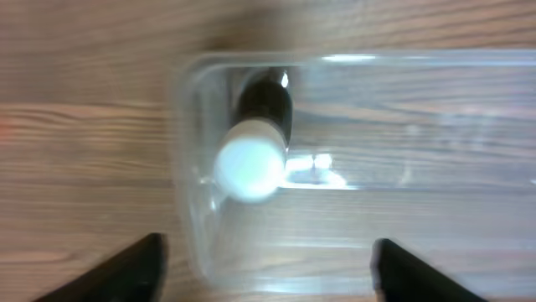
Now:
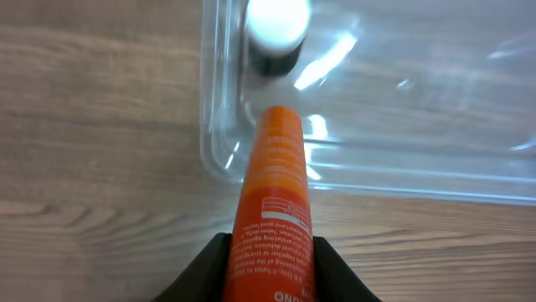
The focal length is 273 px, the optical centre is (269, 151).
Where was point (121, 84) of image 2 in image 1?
[115, 147]
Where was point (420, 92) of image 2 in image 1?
[433, 133]
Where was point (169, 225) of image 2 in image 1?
[182, 265]
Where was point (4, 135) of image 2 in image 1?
[19, 198]
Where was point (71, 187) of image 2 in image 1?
[88, 238]
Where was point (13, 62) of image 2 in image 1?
[10, 135]
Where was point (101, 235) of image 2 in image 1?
hidden
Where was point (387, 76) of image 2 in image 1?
[394, 120]
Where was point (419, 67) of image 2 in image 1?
[431, 107]
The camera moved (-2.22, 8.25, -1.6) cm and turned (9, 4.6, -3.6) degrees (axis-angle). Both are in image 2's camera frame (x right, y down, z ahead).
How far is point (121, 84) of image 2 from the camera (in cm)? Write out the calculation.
Same point in image 1: (115, 147)
Lens distortion: small
Corrected for the turn = (115, 147) rotated by (-9, -4.6, 3.6) degrees = (83, 180)
Shift in y = 180 - 84 = 96 px
Pixels from centre = 180 - 151 = 29 px
Depth = (focal length * move down - pixels from centre * move ahead) / shift = (273 * 8.25 - 29 * (-1.6)) / 96 = (2252.25 - (-46.4)) / 96 = 2298.65 / 96 = 23.9 cm
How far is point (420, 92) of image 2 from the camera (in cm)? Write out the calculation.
Same point in image 1: (433, 133)
Lens distortion: small
Corrected for the turn = (433, 133) rotated by (-9, -4.6, 3.6) degrees = (405, 185)
Shift in y = 185 - 92 = 93 px
Pixels from centre = 185 - 151 = 34 px
Depth = (focal length * move down - pixels from centre * move ahead) / shift = (273 * 8.25 - 34 * (-1.6)) / 93 = (2252.25 - (-54.4)) / 93 = 2306.65 / 93 = 24.8 cm
